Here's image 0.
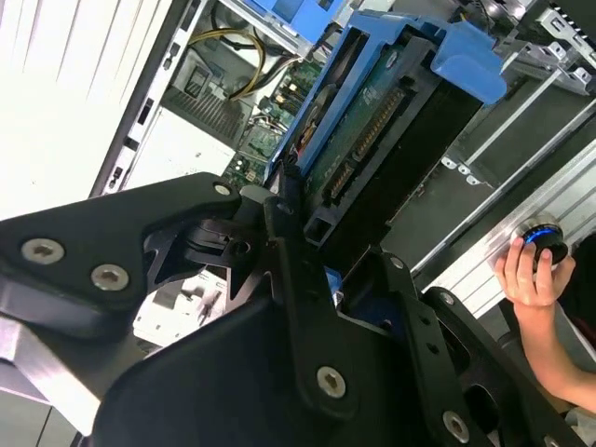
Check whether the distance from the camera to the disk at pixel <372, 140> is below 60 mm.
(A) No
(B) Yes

A

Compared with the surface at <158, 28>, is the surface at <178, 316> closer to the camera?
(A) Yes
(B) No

B

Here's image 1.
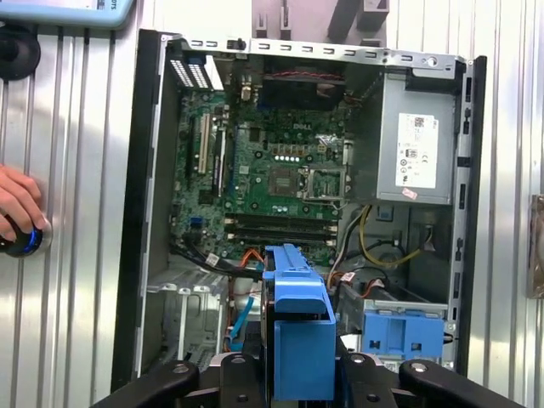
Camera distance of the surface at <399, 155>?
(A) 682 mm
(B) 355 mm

B

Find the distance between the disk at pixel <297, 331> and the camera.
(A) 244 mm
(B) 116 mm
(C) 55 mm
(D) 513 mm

B

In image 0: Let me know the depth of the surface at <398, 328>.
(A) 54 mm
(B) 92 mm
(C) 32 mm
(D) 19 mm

B

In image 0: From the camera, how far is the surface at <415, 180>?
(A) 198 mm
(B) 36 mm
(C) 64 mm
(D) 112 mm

D

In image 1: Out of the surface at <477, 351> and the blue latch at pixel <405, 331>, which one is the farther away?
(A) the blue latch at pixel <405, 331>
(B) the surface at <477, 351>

B

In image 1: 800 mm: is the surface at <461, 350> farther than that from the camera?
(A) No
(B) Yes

A

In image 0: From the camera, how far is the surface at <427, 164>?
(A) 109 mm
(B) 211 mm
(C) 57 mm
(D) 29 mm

A

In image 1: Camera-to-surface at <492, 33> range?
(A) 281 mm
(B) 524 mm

B

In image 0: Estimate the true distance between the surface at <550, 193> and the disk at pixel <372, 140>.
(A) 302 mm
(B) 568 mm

B

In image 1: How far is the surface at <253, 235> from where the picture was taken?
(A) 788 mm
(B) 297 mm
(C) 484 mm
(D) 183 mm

C

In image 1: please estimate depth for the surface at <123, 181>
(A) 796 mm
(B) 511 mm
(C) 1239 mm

B

